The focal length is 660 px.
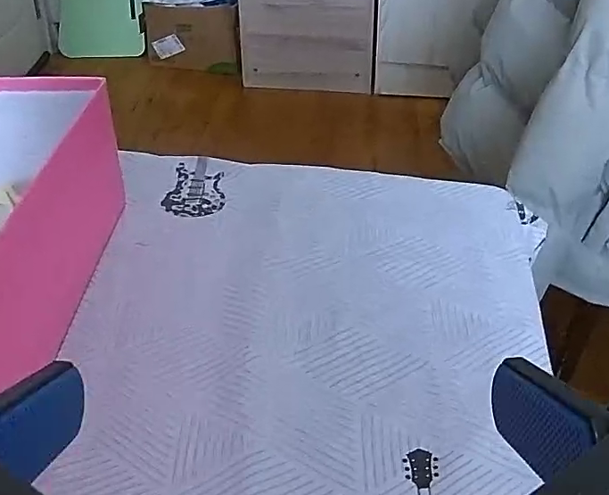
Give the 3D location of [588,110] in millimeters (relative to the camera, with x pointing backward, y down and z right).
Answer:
(-745, -164, 347)

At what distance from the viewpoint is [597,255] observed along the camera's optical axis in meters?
0.897

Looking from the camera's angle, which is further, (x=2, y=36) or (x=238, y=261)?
(x=2, y=36)

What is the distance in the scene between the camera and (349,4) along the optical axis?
1983mm

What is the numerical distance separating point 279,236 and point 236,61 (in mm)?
1912

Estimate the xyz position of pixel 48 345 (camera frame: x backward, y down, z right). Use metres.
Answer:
(-0.377, 0.060, -0.154)

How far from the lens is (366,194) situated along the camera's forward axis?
1.697 ft

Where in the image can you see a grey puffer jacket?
[607, 135]

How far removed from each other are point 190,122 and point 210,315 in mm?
1717

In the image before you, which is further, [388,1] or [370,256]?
[388,1]

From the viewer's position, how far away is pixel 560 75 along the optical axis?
756mm

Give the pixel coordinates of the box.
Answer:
(28, 259)

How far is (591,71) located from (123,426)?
0.661 m

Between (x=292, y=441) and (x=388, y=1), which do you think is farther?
(x=388, y=1)

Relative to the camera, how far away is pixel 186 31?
2.237 meters

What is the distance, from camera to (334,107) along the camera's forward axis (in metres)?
2.111

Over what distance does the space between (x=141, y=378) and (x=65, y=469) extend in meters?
0.074

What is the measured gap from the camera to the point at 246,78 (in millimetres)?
2210

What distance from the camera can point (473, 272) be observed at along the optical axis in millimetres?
448
